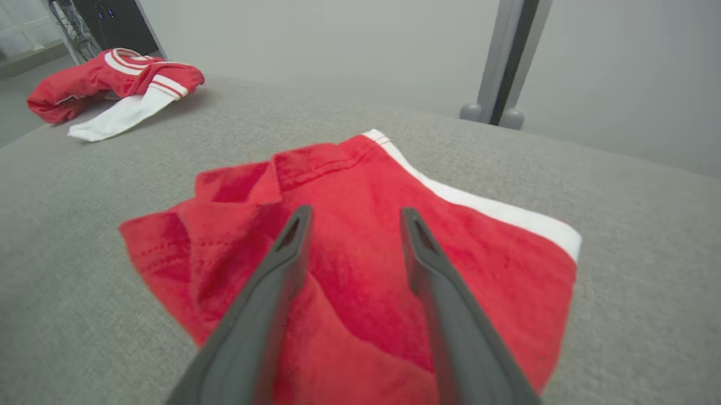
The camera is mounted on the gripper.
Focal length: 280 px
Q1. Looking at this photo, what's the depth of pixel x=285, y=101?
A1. I'd estimate 0.351 m.

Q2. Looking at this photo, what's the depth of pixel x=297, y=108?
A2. I'd estimate 0.333 m.

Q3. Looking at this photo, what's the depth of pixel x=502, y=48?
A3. I'd estimate 0.467 m.

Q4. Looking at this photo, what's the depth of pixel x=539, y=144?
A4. I'd estimate 0.262 m.

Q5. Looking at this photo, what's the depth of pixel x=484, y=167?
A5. I'd estimate 0.234 m.

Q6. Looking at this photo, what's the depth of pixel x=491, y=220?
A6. I'd estimate 0.163 m.

